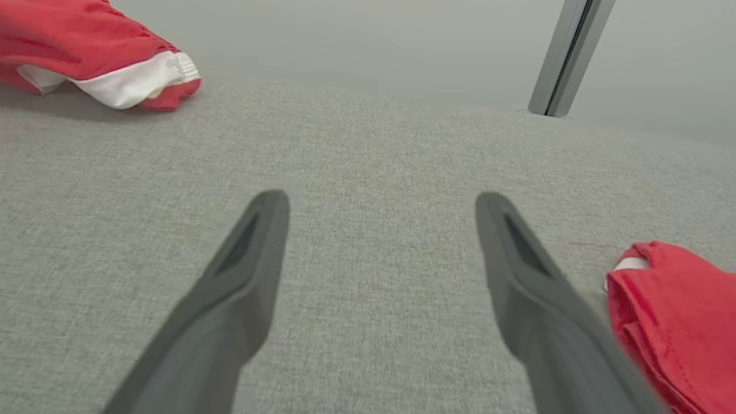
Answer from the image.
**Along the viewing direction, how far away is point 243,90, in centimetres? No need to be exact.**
40

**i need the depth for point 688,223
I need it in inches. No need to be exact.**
12

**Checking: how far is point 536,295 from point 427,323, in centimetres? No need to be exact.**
15

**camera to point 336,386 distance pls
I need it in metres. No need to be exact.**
0.20

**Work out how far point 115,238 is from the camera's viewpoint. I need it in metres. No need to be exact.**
0.24

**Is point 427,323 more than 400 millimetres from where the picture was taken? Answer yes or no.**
No

